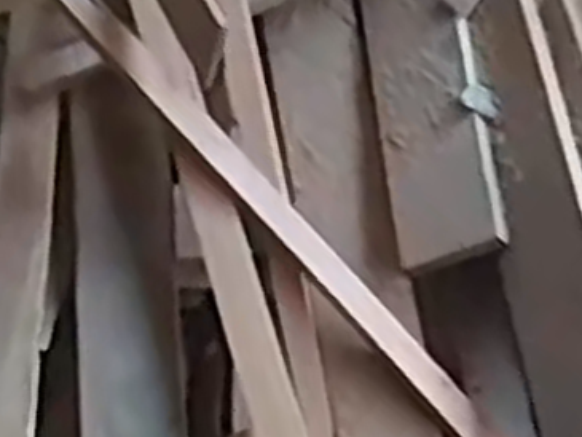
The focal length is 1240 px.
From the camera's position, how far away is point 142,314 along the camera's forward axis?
1348 mm

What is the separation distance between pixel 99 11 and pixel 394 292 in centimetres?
43.0

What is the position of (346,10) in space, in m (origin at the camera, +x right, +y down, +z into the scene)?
(0.065, -0.243, 1.444)

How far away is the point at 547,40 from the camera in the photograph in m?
1.345

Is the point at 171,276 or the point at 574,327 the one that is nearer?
the point at 574,327

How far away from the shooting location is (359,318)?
1.282 metres

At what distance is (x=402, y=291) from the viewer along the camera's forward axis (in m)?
1.315

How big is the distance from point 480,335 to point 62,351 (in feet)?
1.450

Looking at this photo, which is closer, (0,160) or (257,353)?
(257,353)

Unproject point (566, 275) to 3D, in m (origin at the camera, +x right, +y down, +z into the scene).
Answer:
(0.276, 0.057, 1.234)

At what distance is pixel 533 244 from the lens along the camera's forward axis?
1267 mm

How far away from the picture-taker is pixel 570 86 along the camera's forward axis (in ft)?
4.309

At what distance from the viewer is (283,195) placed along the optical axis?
1.306 metres

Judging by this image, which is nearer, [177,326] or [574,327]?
[574,327]

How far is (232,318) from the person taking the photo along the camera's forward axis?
1.270m

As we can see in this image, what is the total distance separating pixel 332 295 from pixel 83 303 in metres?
0.271

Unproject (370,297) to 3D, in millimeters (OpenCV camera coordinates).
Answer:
(83, 82, 1289)

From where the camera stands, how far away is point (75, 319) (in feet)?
4.342

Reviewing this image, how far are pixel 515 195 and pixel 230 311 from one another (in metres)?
0.323

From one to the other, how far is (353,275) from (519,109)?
0.831 ft

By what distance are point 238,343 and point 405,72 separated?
0.357 metres
